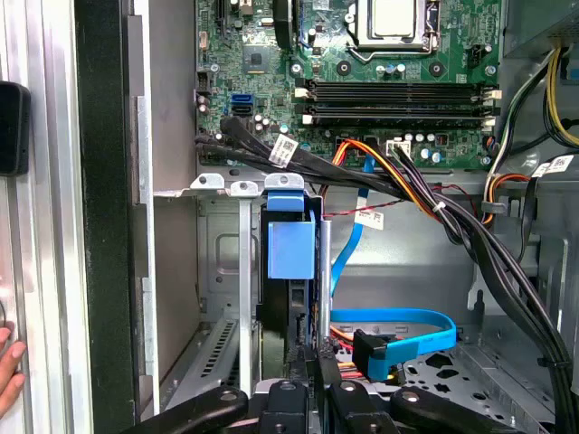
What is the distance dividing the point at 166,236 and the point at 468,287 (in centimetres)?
26.3

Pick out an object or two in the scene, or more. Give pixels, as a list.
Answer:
- blue data cable [412,347]

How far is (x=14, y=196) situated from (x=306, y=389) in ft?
1.110

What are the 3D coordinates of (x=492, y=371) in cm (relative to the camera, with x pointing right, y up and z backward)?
(14.9, -10.9, -25.9)

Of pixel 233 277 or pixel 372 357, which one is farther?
pixel 233 277

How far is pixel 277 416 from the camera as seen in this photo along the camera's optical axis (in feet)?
0.316

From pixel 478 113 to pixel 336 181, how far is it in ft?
0.439

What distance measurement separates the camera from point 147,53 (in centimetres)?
14.5

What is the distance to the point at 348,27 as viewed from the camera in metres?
0.284

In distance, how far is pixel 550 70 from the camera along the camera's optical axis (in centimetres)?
26.9

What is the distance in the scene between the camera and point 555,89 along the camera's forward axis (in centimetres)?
29.6

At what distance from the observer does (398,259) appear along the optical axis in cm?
32.2

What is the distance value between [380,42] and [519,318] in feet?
0.728

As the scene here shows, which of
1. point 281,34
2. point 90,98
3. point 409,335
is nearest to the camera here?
point 90,98

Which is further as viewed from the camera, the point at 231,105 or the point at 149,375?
the point at 231,105

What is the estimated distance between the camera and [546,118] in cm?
27.0

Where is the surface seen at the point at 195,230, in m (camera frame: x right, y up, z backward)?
(-0.081, -0.007, -0.313)

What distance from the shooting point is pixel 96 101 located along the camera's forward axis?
0.460 feet
